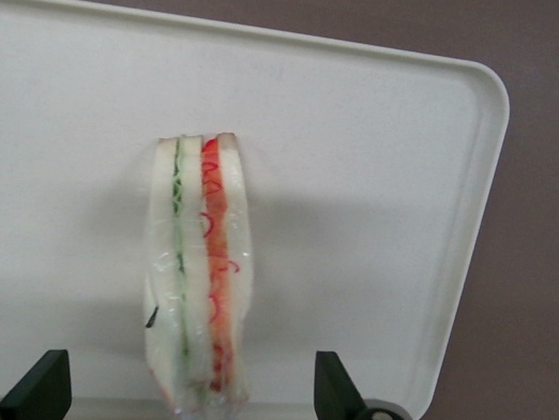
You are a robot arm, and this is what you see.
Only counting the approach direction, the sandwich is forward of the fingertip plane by 1.6in.
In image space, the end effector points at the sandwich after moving up.
